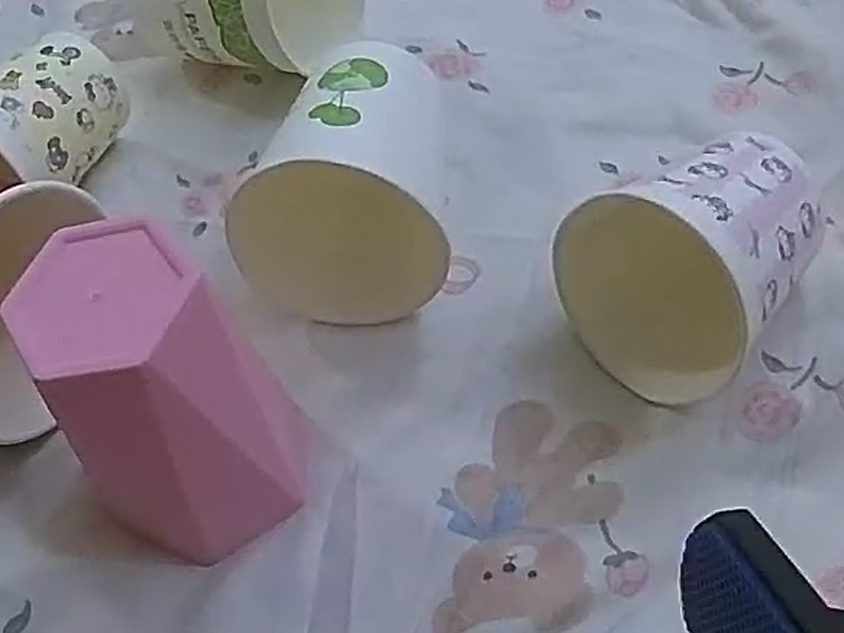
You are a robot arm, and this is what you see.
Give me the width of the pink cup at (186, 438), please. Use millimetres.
53
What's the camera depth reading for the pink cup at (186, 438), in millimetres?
219
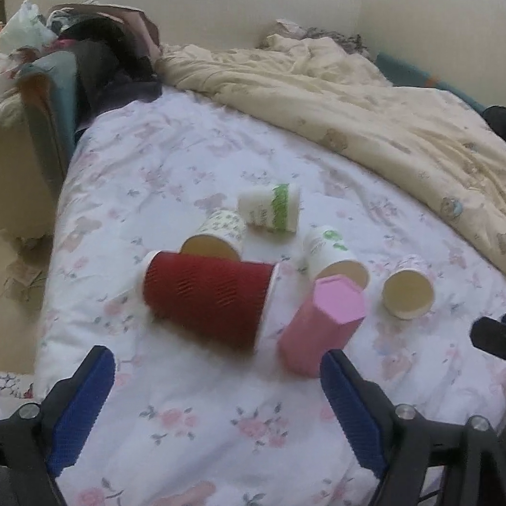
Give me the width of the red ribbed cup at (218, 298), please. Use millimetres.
75
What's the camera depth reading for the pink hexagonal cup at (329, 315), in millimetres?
219
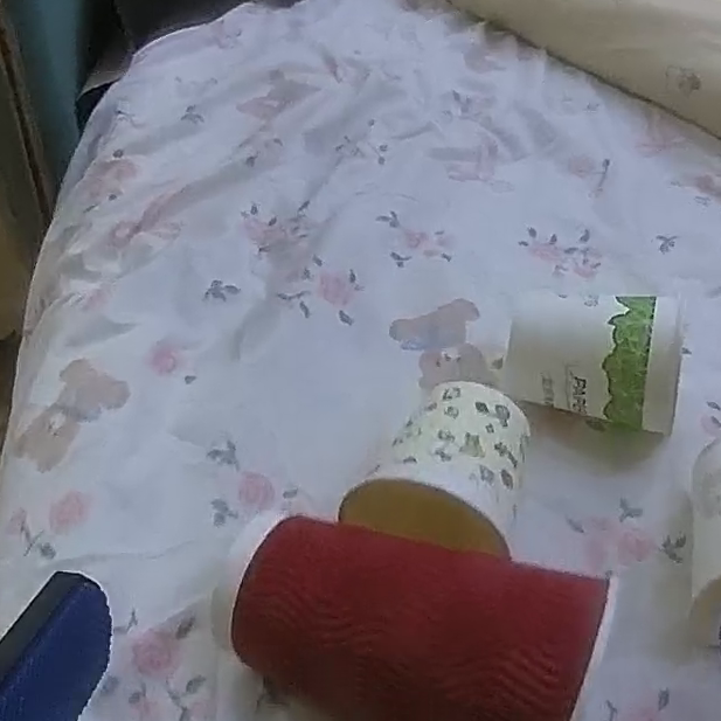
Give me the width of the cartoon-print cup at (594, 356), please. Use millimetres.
57
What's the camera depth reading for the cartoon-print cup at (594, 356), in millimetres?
324
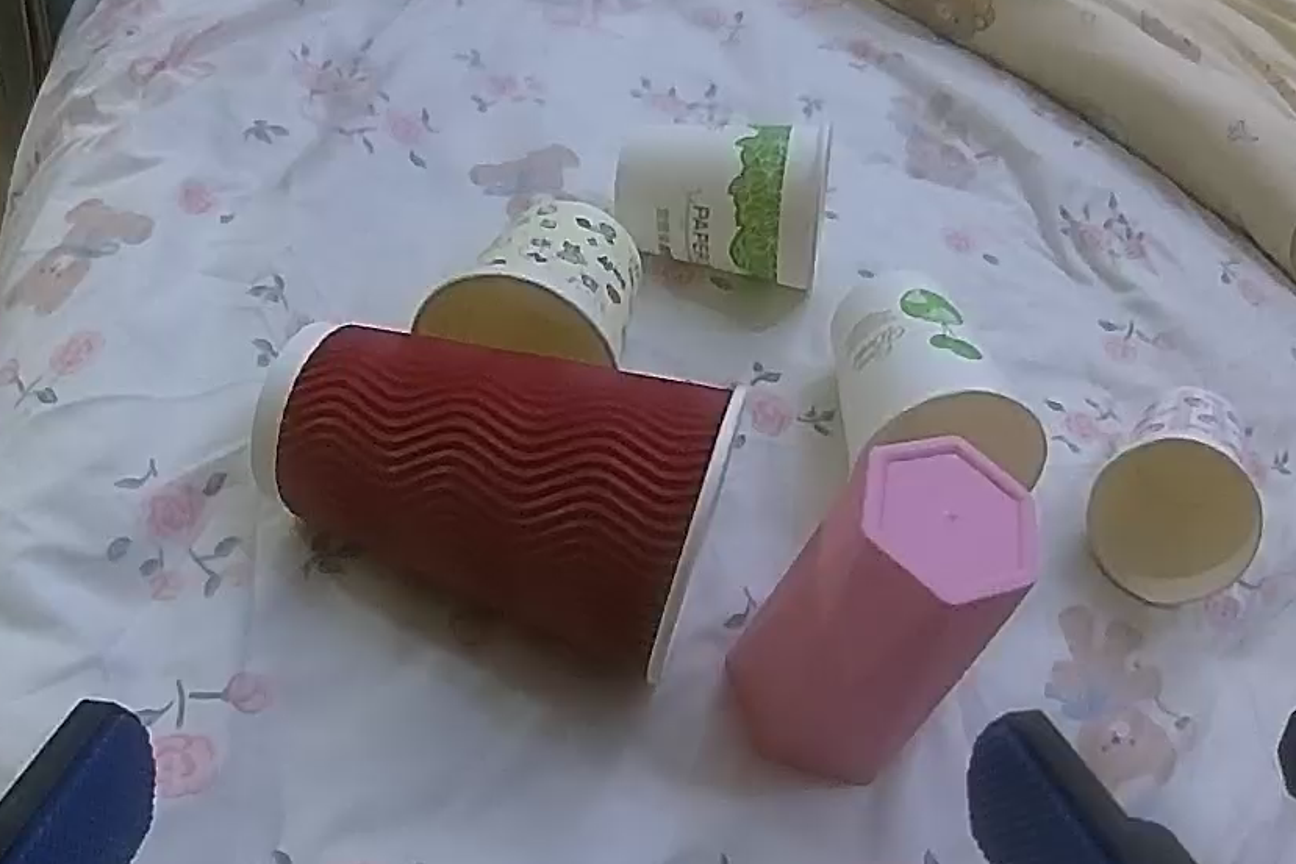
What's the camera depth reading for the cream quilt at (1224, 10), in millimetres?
575
